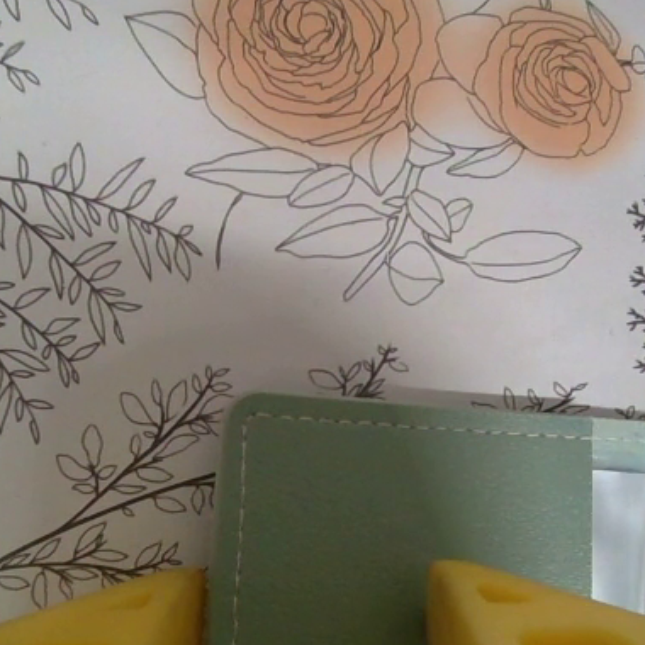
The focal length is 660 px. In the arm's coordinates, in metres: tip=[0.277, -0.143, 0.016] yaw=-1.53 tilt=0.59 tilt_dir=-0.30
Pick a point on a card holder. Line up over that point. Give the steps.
Card holder: at (386, 535)
Where the gripper would land: (317, 589)
Gap right in the image: about 0.011 m
Gap up in the image: about 0.007 m
Image right, in the arm's axes = (cos(yaw), sin(yaw)) = (cos(-1.53), sin(-1.53)) = (0.041, -0.999)
Image up, in the arm's axes = (-sin(yaw), cos(yaw)) = (0.999, 0.041)
Move = gap right * image right + gap up * image up = 0.011 * (0.041, -0.999) + 0.007 * (0.999, 0.041) = (0.007, -0.011) m
Target = tip + move = (0.277, -0.143) + (0.007, -0.011) = (0.284, -0.154) m
Distance to move = sqrt(0.007^2 + (-0.011)^2) = 0.013 m
Lined up already (within 0.02 m)? 0.013 < 0.02, so yes
